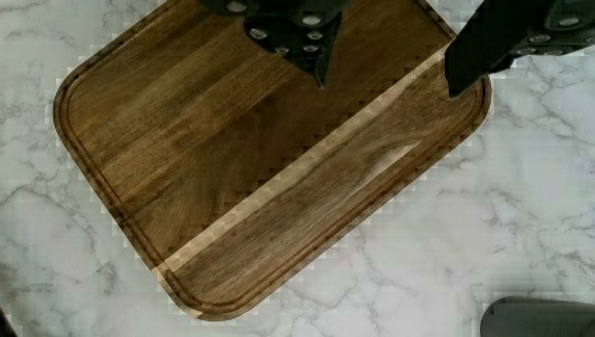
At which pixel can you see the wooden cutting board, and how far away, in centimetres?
(232,174), 43.6 cm
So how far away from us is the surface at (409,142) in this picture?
43.6 cm
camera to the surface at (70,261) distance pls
44.2 cm
